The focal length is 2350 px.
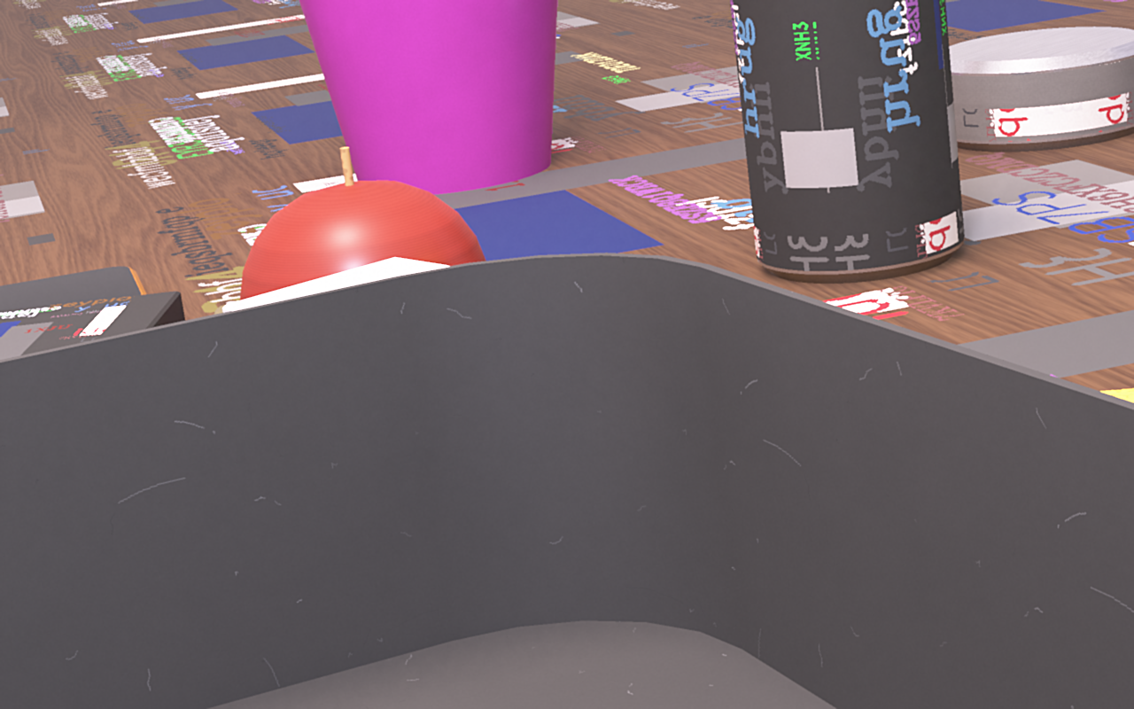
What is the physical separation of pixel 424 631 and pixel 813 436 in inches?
4.08

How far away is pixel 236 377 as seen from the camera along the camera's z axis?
437mm

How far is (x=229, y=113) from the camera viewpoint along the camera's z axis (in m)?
1.265

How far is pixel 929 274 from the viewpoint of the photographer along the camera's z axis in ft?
2.371

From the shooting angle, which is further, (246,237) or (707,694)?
(246,237)

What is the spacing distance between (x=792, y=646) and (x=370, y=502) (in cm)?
8.7

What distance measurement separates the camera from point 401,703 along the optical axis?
437 millimetres

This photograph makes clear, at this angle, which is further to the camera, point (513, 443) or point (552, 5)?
point (552, 5)

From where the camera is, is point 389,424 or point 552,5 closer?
point 389,424

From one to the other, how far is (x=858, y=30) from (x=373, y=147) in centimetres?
30.8

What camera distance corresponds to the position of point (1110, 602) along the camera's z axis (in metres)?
0.326

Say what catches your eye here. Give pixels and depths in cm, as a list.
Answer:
- can (1044,89): 88.0 cm

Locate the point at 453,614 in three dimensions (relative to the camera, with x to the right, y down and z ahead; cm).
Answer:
(-2.2, 5.1, 46.4)

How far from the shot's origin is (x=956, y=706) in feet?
1.220

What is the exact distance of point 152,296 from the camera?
25.52 inches

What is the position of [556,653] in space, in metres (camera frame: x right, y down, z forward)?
(-0.002, 0.057, 0.452)

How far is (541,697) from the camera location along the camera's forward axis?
0.432 m

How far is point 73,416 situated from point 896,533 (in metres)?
0.151
